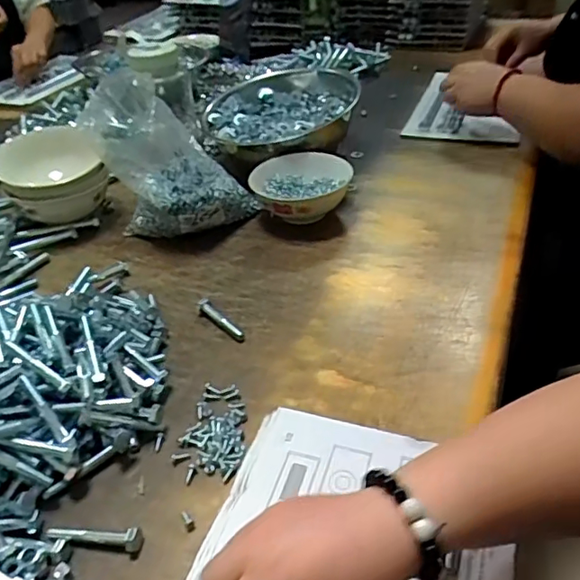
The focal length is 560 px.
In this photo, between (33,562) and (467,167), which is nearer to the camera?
(33,562)

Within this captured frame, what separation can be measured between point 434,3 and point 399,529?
1336mm

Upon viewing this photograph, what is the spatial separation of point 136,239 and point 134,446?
35.3 centimetres

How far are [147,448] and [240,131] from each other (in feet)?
1.740

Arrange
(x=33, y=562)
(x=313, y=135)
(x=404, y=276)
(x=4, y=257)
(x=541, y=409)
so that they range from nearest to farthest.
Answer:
(x=541, y=409), (x=33, y=562), (x=404, y=276), (x=4, y=257), (x=313, y=135)

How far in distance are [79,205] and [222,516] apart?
0.509 meters

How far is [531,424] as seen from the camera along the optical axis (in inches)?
12.55

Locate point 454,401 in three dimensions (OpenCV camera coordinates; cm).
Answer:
(14.3, 9.7, 48.7)

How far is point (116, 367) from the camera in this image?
0.500 m

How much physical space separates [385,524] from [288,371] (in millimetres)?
269

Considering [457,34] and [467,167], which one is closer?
[467,167]

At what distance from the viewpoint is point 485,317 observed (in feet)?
1.846

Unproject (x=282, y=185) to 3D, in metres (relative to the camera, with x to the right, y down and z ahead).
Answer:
(-0.011, -0.143, 0.773)

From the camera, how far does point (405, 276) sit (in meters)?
0.633

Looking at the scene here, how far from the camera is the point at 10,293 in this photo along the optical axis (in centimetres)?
67.1

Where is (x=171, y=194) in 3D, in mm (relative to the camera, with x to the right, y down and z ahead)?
(-149, -119, 703)

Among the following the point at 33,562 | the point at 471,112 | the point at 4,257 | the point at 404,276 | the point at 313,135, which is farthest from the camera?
the point at 471,112

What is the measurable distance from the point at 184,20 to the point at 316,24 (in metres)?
0.387

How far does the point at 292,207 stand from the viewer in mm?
696

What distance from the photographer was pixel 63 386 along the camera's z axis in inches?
18.48

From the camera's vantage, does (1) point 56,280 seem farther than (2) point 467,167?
No

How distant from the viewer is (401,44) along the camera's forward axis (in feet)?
4.713

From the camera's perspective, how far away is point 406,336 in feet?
1.838
